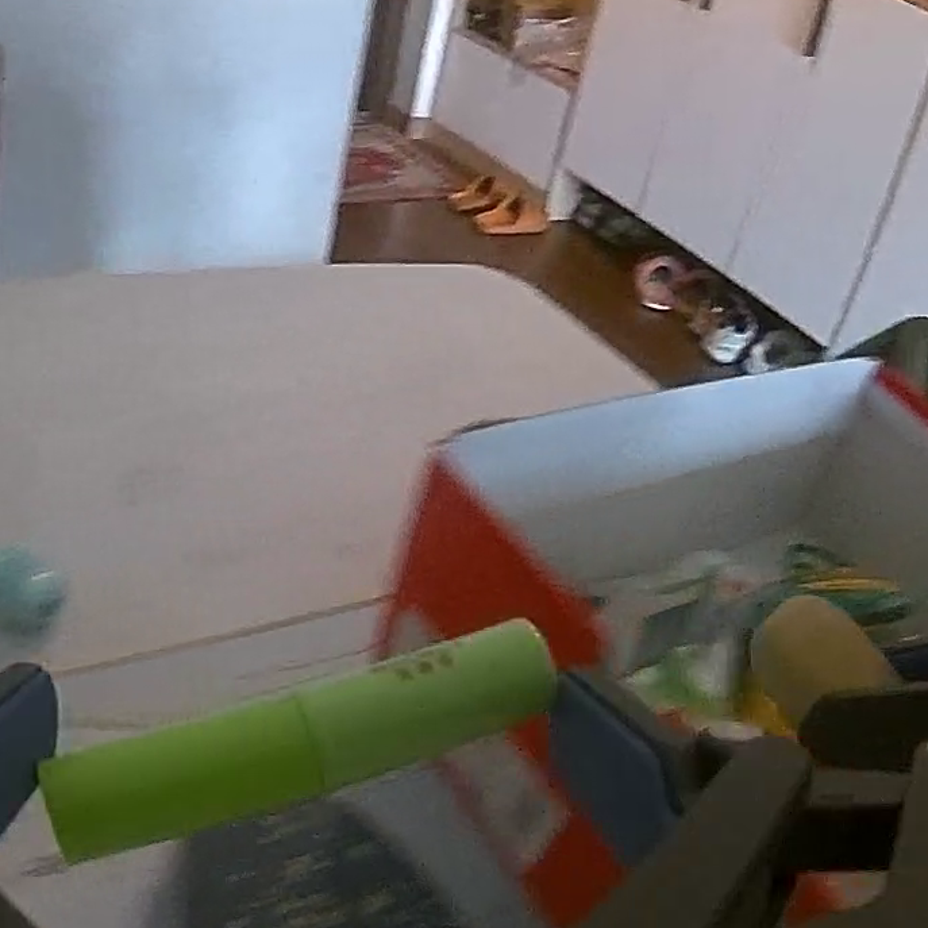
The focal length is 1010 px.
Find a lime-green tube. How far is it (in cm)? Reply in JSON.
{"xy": [305, 742], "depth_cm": 14.2}
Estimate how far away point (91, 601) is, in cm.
39.6
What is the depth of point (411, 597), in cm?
35.3
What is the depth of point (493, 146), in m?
2.920
